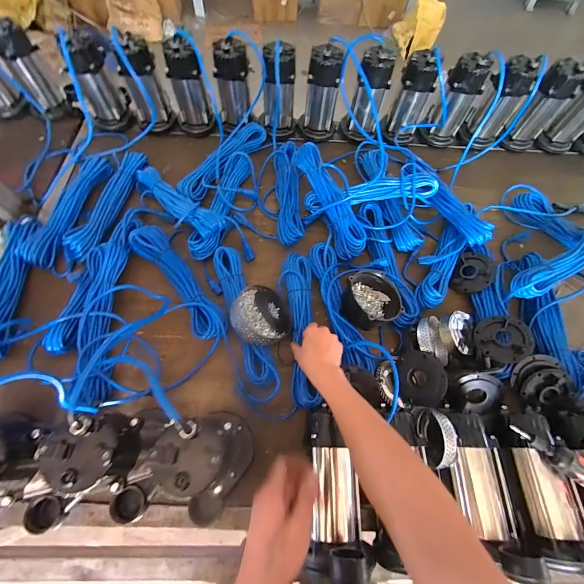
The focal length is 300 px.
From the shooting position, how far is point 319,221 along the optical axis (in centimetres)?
85.2

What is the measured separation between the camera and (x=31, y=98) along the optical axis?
94.3cm

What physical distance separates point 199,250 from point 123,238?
19.2 cm

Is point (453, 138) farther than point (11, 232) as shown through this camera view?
Yes

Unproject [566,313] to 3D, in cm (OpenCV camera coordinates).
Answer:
(73.7, 5.8, 81.2)

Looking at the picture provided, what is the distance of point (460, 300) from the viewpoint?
2.545 ft

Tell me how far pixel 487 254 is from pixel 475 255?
0.102 feet

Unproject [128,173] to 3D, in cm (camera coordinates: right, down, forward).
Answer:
(-45.9, -33.3, 85.0)

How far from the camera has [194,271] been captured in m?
0.76

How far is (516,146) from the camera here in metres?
1.02

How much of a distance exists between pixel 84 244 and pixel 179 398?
1.528 ft

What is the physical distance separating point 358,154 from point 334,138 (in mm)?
140

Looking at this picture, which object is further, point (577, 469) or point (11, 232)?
point (11, 232)

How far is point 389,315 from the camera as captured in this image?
692mm

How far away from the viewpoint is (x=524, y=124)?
968mm

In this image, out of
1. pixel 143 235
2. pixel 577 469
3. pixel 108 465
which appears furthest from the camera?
pixel 143 235

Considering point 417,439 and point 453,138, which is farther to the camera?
point 453,138

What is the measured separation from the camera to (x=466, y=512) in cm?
52.2

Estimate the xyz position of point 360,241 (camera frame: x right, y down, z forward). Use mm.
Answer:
(170, -127, 756)

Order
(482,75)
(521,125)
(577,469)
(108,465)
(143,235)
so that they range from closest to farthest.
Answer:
(108,465) < (577,469) < (143,235) < (482,75) < (521,125)

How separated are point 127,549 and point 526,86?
1.47 m

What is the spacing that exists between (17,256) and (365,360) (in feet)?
2.78

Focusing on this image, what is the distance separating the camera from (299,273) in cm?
73.1
